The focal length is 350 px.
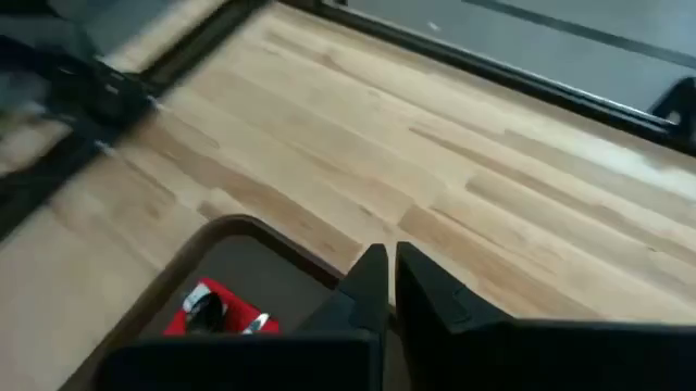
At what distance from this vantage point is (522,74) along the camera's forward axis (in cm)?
51.2

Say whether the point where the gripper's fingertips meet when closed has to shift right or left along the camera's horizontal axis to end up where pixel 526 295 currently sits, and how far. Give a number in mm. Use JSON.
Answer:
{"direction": "right", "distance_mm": 177}

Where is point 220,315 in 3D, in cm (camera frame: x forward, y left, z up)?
(40.5, 15.5, -13.6)

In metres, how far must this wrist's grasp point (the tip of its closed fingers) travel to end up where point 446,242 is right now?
0.333

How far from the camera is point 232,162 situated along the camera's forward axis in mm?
522

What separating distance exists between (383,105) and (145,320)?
1.395 feet

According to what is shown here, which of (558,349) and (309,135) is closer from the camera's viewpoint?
(558,349)

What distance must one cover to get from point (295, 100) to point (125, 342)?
39.8 centimetres

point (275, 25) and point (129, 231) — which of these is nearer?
point (129, 231)

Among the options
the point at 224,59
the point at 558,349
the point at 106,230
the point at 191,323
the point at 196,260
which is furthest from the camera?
the point at 224,59

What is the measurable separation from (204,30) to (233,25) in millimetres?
53

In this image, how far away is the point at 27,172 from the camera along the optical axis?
1.715ft

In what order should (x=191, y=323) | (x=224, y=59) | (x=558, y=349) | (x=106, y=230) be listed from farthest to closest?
(x=224, y=59), (x=106, y=230), (x=191, y=323), (x=558, y=349)

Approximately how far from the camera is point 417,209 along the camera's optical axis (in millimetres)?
450

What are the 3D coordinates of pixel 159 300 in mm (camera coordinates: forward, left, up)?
(429, 239, -126)

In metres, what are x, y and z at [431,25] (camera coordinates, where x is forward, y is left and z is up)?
(1.872, -0.402, 0.909)

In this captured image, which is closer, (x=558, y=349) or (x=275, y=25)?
(x=558, y=349)

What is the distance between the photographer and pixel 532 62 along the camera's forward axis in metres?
1.668

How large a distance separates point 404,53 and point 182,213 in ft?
1.376

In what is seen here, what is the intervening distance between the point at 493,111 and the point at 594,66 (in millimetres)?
1512

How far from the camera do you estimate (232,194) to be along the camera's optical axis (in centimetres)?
49.5

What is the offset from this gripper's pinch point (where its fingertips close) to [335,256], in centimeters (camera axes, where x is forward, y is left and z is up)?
(32.6, 3.5, -5.5)

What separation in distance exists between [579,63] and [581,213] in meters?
1.574

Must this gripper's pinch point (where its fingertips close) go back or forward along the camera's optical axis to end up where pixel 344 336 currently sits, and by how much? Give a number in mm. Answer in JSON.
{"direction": "back", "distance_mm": 73}

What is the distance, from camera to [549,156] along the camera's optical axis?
459 millimetres

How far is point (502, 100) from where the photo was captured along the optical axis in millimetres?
509

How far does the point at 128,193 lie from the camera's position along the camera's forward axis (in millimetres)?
519
